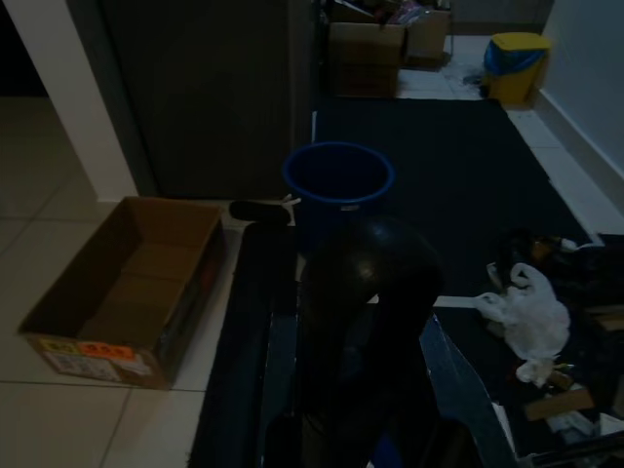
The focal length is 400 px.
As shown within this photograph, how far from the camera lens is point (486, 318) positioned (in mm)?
960

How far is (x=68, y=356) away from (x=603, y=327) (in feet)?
3.91

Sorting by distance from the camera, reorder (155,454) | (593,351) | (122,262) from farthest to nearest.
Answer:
1. (122,262)
2. (593,351)
3. (155,454)

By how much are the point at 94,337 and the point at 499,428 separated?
103.1 centimetres

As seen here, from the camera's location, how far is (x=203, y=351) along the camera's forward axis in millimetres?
916

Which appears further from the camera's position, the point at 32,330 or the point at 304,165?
the point at 304,165

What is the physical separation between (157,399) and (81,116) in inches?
27.61

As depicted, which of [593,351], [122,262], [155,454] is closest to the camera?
[155,454]

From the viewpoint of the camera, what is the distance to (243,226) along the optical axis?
4.011ft

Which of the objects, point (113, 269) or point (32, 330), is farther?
point (113, 269)

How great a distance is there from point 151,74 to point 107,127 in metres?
0.17

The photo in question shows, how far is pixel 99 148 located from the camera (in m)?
1.04

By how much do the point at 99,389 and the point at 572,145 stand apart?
5.814 ft

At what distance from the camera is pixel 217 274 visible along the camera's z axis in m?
1.07

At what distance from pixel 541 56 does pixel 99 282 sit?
1932 millimetres

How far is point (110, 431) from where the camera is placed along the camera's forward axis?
789mm

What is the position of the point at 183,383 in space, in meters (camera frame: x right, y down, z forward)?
(-0.278, 0.327, 0.860)

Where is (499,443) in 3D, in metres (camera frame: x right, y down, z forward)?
(0.031, 0.035, 0.066)

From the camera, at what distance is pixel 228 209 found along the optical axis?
127.5cm

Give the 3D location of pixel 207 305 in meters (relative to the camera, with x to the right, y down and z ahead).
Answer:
(-0.266, 0.184, 1.007)

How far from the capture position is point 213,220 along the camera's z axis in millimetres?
1045

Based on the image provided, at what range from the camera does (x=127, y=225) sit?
1.07 meters

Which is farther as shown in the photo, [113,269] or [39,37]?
[113,269]
